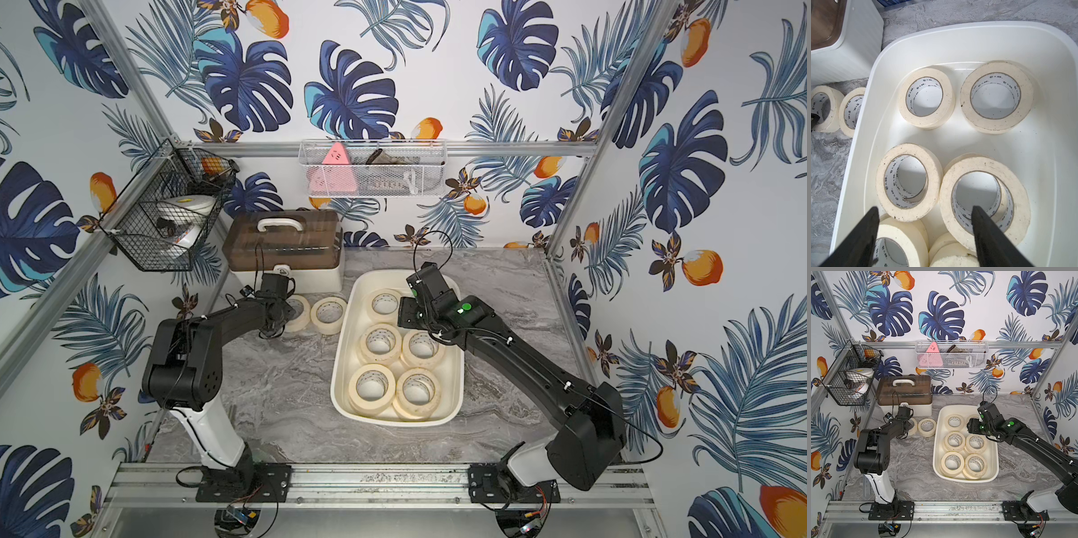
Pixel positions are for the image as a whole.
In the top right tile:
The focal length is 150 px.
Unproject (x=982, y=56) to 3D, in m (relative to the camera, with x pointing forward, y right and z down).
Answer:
(0.299, 0.072, -0.140)

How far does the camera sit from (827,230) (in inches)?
13.00

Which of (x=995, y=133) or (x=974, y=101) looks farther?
(x=974, y=101)

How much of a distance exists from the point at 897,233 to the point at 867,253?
0.179 meters

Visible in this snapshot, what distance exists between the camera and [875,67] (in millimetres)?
280

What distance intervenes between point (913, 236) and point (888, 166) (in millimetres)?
113

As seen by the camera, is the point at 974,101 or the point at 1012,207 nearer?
the point at 1012,207

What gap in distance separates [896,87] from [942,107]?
136 millimetres

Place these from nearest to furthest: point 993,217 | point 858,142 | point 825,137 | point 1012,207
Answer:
point 1012,207
point 993,217
point 858,142
point 825,137

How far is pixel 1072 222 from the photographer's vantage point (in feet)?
0.617

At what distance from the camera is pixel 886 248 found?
0.982 ft

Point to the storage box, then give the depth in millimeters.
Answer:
(861,138), 269 millimeters

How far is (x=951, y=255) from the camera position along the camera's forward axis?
0.698ft

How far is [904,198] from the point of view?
0.271 metres

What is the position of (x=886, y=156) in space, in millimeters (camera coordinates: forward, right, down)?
(257, -105, 38)

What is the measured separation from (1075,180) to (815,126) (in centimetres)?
52.9

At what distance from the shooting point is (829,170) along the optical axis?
0.353m

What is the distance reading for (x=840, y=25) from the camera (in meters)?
0.261
